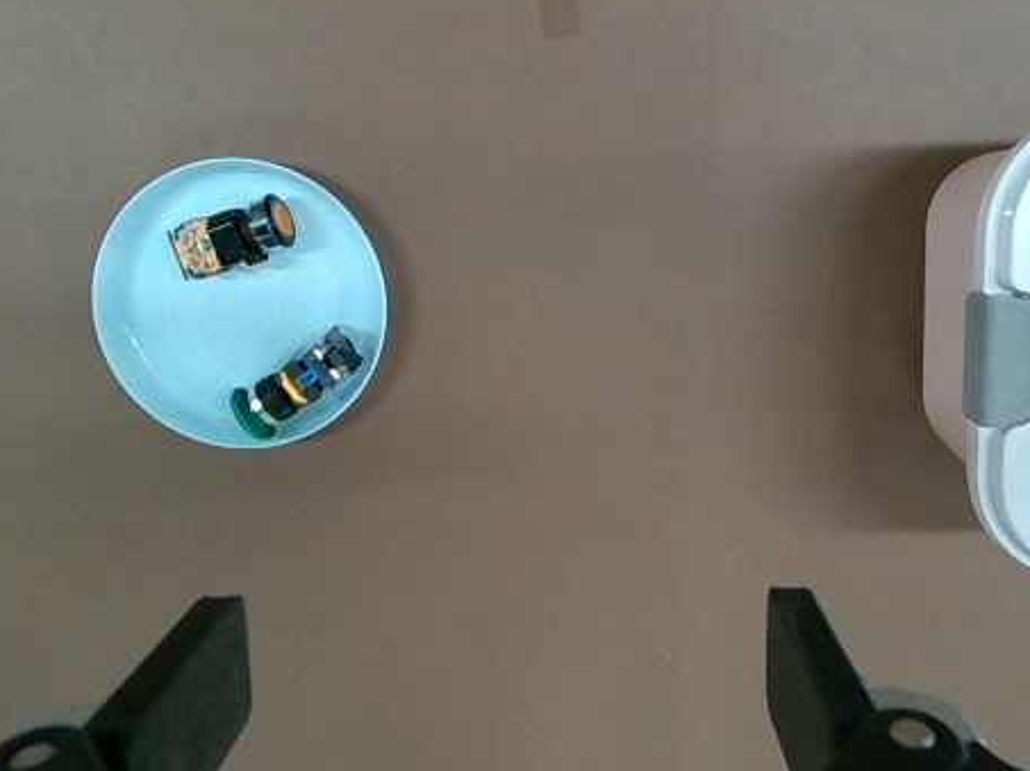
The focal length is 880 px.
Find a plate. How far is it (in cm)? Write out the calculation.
Pixel: (180, 340)
Edge pixels: (133, 198), (344, 409)
Apparent size = √((344 − 133)² + (409 − 198)²) = 298 px
Actual size ≈ 18.4 cm
Depth = focal length × actual size ÷ apparent size = 880 × 18.4 ÷ 298 = 54.3 cm
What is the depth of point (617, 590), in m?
0.59
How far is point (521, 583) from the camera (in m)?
0.59
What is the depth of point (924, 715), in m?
0.11
